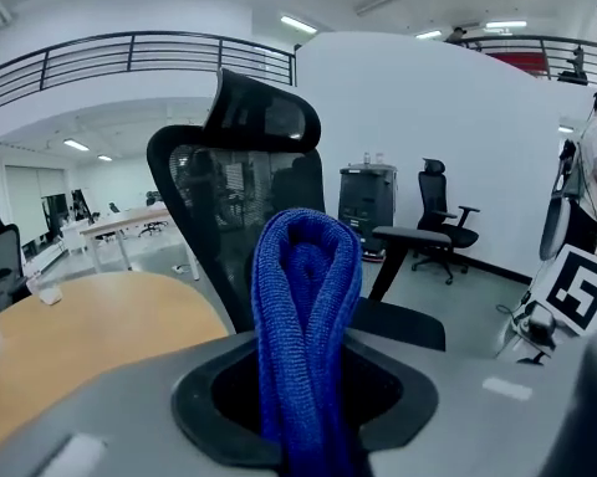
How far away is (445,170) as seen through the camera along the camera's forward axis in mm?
1746

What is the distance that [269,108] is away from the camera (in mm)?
407

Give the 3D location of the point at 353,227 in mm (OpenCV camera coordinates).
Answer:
(627, -121, 2072)

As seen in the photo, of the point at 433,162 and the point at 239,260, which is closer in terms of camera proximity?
the point at 239,260

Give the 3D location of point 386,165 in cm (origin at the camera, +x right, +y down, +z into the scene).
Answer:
(97.2, -81.2, 189.6)

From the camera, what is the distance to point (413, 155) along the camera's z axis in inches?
78.52

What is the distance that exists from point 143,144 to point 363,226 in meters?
5.967

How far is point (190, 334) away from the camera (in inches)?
11.21

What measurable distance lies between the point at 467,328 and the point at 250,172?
5.377 feet

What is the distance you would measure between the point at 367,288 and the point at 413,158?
170.9 centimetres

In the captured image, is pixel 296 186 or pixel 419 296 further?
pixel 419 296

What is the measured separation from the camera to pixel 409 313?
555mm

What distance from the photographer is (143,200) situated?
16.188 feet

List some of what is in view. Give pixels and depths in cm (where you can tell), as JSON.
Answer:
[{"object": "cloth", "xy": [306, 301]}, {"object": "backrest", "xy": [235, 163], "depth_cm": 39.9}]

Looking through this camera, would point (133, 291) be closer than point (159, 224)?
Yes

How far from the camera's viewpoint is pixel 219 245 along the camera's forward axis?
37.1 centimetres

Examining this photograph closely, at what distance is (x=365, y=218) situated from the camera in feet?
6.406

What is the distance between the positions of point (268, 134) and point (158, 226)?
19.830 feet
